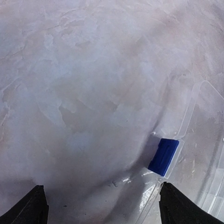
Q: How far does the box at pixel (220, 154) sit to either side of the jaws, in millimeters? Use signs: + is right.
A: 114
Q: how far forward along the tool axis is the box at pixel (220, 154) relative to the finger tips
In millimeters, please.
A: 33
